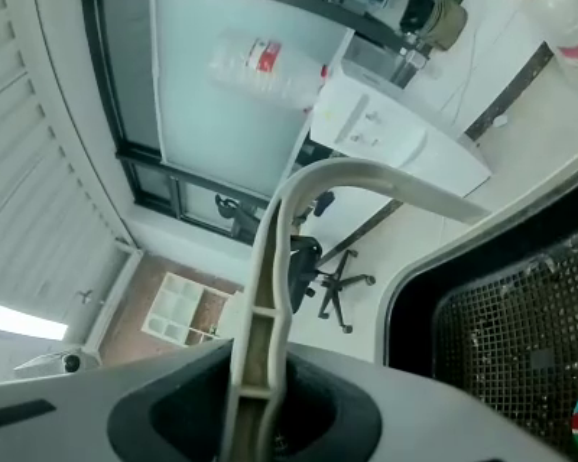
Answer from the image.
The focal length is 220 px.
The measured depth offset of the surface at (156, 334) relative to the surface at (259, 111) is 160cm.
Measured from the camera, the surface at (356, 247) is 202cm away.
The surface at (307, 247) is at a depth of 163cm.
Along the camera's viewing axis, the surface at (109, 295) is 296cm out.
